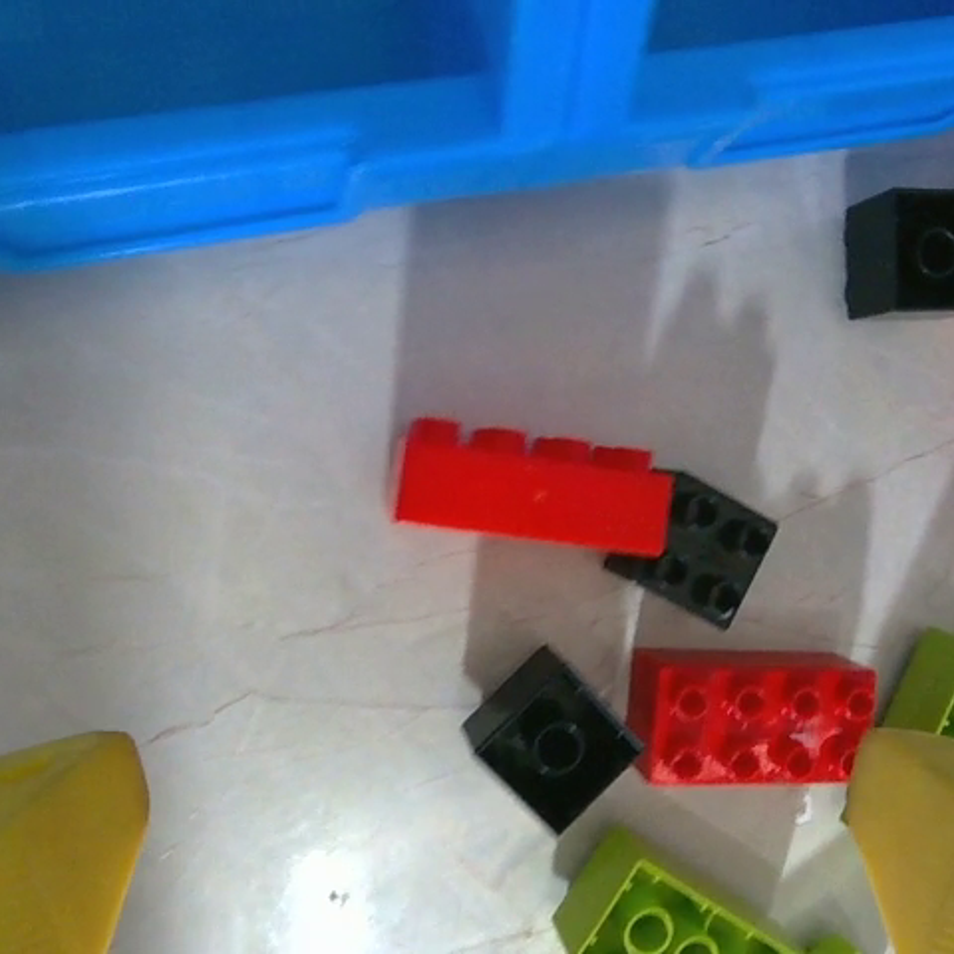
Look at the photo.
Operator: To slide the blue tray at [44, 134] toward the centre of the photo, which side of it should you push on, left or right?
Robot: left
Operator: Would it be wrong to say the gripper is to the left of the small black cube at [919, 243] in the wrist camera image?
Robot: no
